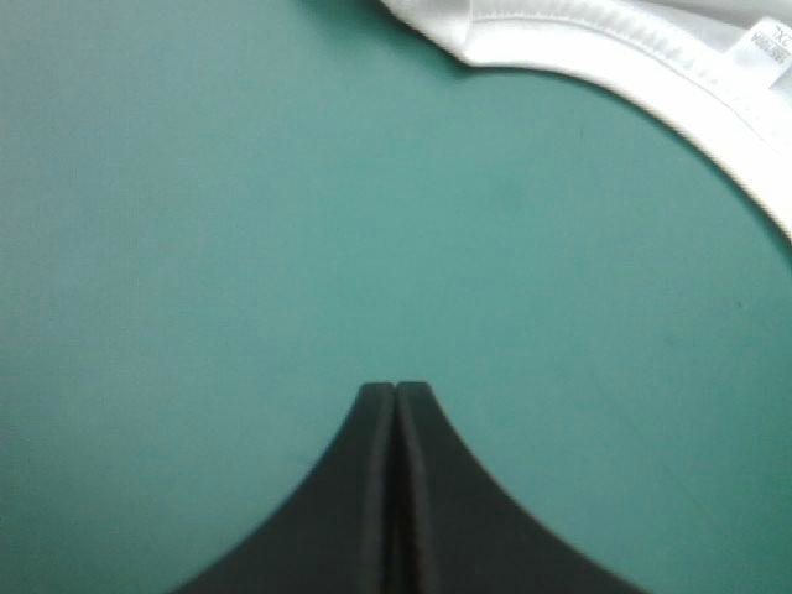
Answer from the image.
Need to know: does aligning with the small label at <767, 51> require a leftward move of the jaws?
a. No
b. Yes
a
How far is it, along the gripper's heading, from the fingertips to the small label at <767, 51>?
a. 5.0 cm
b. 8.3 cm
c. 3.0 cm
b
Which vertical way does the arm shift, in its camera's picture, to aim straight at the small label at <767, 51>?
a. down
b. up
b
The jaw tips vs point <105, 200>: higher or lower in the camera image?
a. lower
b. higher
a
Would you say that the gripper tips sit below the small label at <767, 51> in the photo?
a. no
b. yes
b
